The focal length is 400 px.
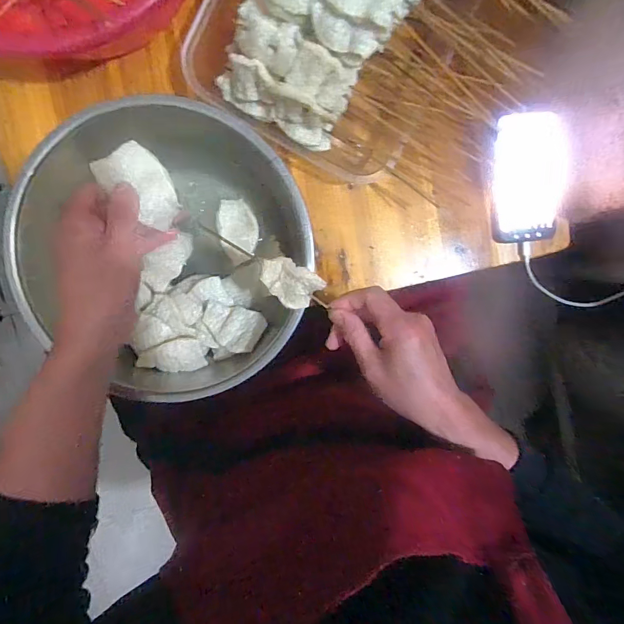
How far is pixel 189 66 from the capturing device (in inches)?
17.53

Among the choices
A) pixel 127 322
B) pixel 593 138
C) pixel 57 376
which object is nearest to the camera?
pixel 57 376

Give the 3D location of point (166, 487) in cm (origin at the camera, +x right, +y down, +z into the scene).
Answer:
(-17.6, 21.2, 48.2)

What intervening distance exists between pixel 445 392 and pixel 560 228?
1.093ft

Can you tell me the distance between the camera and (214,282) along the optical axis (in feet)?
1.605

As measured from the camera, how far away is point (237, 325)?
0.471 meters

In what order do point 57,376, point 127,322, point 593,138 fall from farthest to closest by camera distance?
1. point 593,138
2. point 127,322
3. point 57,376

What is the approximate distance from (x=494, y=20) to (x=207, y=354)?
1.607 feet

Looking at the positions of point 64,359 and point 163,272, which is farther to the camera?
point 163,272

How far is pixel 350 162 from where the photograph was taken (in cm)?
50.9

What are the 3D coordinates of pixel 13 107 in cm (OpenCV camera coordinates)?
(-36.6, -25.1, 49.0)

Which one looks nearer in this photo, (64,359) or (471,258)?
(64,359)

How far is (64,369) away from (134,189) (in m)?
0.169

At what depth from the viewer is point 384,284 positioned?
1.759 feet

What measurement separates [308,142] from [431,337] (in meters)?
0.258

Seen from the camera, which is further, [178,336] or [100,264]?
[178,336]

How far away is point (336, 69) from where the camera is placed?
39.0cm

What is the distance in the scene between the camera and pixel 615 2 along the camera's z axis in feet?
1.313

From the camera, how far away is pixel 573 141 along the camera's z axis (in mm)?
488

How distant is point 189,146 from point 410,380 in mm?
354

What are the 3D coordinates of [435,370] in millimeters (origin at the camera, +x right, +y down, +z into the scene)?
(106, 50, 344)

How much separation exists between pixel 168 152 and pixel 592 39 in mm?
482

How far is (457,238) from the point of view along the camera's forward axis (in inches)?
20.95
